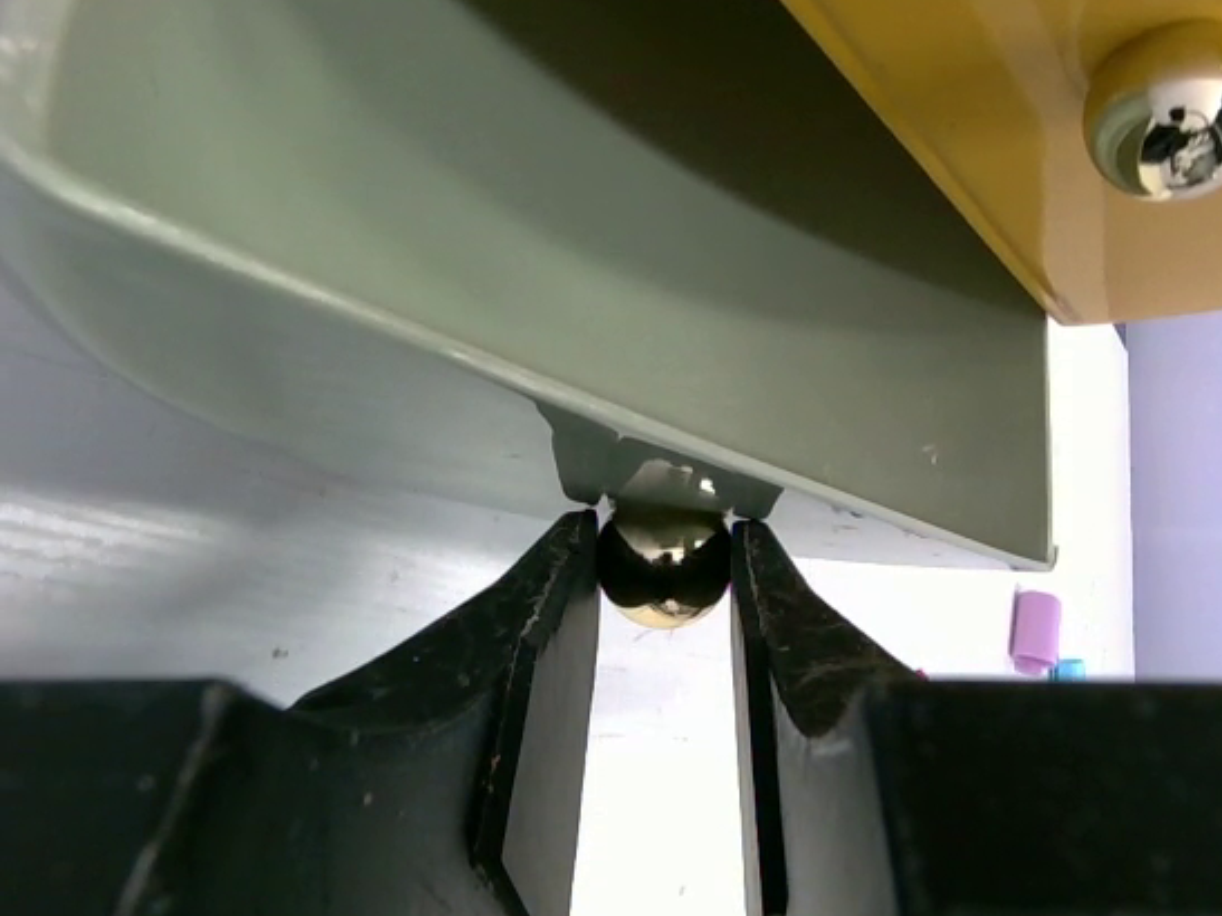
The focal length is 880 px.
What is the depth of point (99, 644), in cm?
12.9
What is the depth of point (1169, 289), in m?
0.19
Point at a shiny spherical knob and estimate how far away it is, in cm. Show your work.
Pixel: (1178, 101)
Edges: (1178, 25), (1178, 199)
Apparent size = 199 − 25 = 174 px
Real size ≈ 2.2 cm
Distance = focal length × real size / apparent size = 880 × 2.2 / 174 = 11.1 cm
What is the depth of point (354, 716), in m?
0.07
